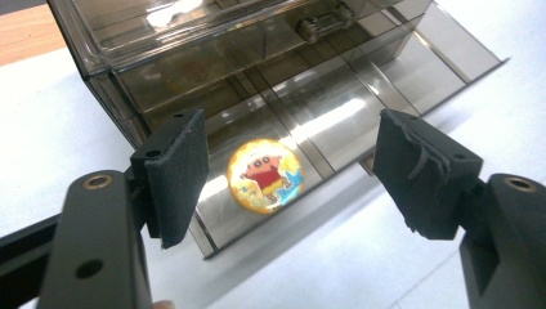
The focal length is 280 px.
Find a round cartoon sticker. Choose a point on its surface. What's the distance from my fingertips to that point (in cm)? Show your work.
Where the fingertips would meet: at (285, 142), depth ≈ 10.8 cm
Round cartoon sticker: at (264, 169), depth ≈ 15.7 cm
Forward = object depth - fingertip depth = 15.7 - 10.8 = 4.9 cm
Right of the fingertips ≈ -0.9 cm
Down from the fingertips ≈ 1.3 cm
Distance = √(forward² + right² + down²) = √(4.9² + (-0.9)² + 1.3²) = 5.1 cm
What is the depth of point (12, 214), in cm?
17.1
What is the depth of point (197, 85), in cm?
14.0
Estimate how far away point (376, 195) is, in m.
0.20
